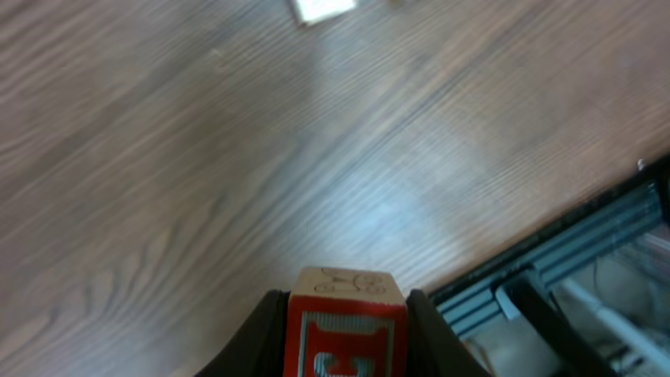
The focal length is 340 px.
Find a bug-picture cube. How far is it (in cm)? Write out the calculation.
Position in the image: (348, 310)
Endpoints: (287, 321), (406, 326)
Apparent size = sqrt((406 - 287)^2 + (326 - 321)^2) = 119 px
Real size: about 2.8 cm
Distance = focal length * real size / apparent size = 340 * 2.8 / 119 = 8.0 cm
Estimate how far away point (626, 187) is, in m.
0.312
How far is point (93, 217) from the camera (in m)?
0.249
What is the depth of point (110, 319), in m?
0.287
